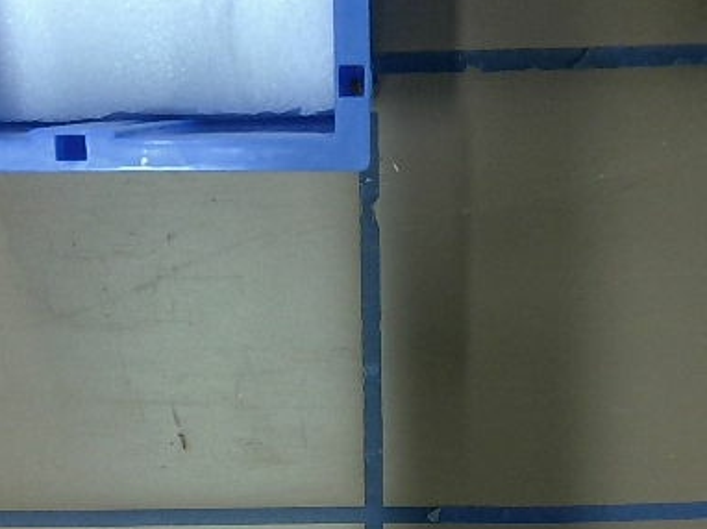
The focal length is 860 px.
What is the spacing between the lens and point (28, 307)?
0.441 m

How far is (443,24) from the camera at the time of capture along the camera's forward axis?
0.411m

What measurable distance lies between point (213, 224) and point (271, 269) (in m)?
0.036

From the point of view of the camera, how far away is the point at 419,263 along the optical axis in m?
0.432

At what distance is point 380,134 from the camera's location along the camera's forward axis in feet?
1.381

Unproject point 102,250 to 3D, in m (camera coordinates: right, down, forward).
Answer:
(-0.127, -0.007, 0.435)

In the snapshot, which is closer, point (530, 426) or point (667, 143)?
point (667, 143)

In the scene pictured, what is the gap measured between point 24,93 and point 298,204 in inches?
5.35

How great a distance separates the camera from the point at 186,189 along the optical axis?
1.404 ft

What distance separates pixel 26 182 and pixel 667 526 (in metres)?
0.380

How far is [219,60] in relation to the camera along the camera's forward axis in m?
0.393

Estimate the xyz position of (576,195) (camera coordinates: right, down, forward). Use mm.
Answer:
(110, -34, 424)

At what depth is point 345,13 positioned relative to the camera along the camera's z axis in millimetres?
285

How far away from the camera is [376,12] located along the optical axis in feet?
1.346

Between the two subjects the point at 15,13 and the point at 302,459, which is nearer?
the point at 15,13

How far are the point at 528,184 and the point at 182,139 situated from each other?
197 mm

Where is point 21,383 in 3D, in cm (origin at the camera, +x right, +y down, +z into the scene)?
(-17.5, 6.3, 45.0)

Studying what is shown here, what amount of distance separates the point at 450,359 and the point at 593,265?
0.086 m

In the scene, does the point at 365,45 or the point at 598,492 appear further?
the point at 598,492

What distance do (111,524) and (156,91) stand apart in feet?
0.772

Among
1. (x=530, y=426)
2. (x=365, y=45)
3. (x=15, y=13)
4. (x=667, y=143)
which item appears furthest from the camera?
(x=530, y=426)

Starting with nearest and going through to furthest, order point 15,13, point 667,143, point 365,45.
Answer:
point 365,45
point 15,13
point 667,143

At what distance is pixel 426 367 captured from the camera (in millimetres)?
442
